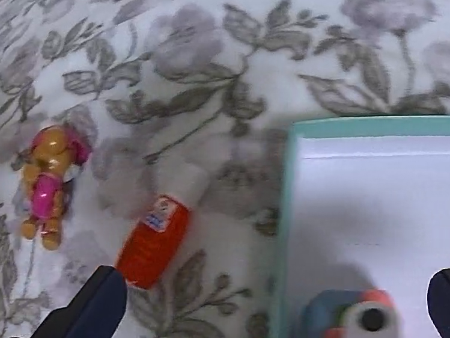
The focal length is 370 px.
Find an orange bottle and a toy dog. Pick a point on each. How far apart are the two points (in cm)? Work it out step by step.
Orange bottle: at (155, 238), depth ≈ 18.4 cm
Toy dog: at (58, 146), depth ≈ 20.6 cm
Gap across the image ≈ 9.0 cm
Depth gap = 20.6 - 18.4 = 2.2 cm
Total distance = √(gap across the image² + depth gap²) = √(9.0² + 2.2²) = 9.3 cm
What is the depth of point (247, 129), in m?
0.223
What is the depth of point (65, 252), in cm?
21.0
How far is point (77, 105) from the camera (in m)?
0.258
